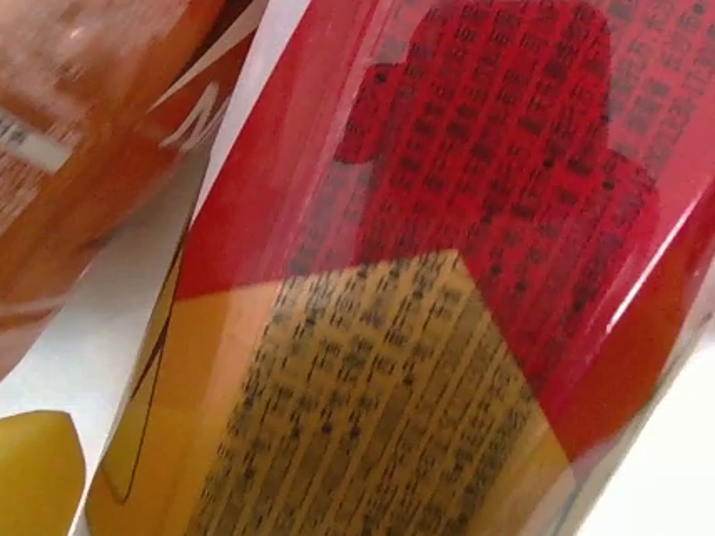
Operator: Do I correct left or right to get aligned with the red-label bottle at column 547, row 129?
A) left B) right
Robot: B)
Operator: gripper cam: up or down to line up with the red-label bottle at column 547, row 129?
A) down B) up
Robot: B)
